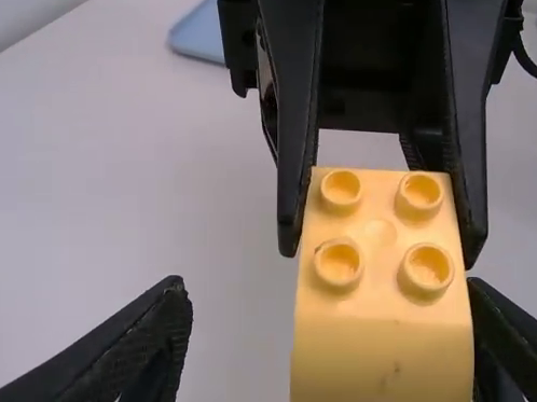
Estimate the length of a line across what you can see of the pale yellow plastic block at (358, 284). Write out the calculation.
Real size ≈ 3.0 cm
Endpoints: (297, 284), (466, 284)
Size in pixels = 466 - 297 = 169 px
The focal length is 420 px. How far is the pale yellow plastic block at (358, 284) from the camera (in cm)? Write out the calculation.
Distance = focal length × real size / size in pixels = 420 × 3.0 / 169 = 7.5 cm
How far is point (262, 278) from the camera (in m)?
0.299
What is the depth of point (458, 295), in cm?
7.4
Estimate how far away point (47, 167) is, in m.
0.339
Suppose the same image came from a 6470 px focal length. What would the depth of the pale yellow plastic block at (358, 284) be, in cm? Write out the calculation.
Distance = focal length × real size / size in pixels = 6470 × 3.0 / 169 = 114.9 cm
